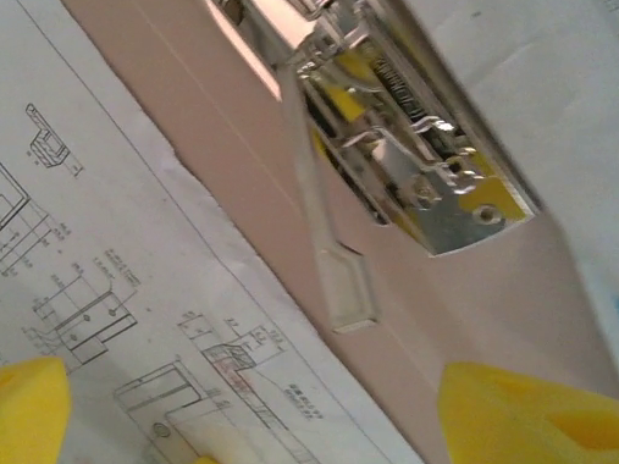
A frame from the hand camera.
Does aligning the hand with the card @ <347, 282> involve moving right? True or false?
True
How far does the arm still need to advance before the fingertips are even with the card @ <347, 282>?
0.007 m ahead.
